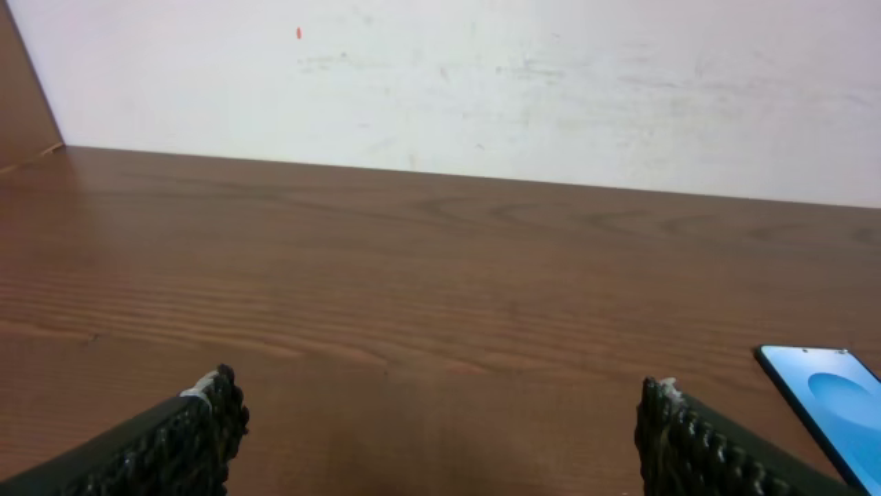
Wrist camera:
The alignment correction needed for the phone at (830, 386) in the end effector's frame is 28 cm to the right and 16 cm down.
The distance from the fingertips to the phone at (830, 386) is 36 cm.
